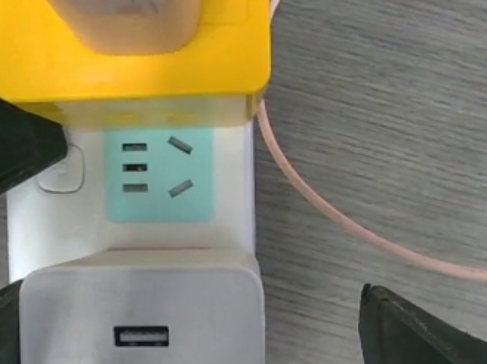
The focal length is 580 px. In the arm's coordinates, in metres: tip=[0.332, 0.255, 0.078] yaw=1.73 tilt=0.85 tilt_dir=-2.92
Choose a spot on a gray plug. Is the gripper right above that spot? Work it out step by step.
Gray plug: pixel (144, 357)
Spot straight below the gripper: (200, 300)
Offset right in the picture ≈ -0.009 m
Offset up in the picture ≈ -0.009 m
Picture right, in the arm's axes = (cos(yaw), sin(yaw)) = (cos(1.73), sin(1.73)) = (-0.159, 0.987)
Picture up, in the arm's axes = (-sin(yaw), cos(yaw)) = (-0.987, -0.159)
Move = offset right × picture right + offset up × picture up = -0.009 × (-0.159, 0.987) + (-0.009) × (-0.987, -0.159) = (0.010, -0.007) m
Target = tip + move = (0.332, 0.255) + (0.010, -0.007) = (0.342, 0.248) m
Distance to move = √(0.010² + (-0.007)²) = 0.012 m
Lined up (within 0.02 m)? 0.012 < 0.02, so yes
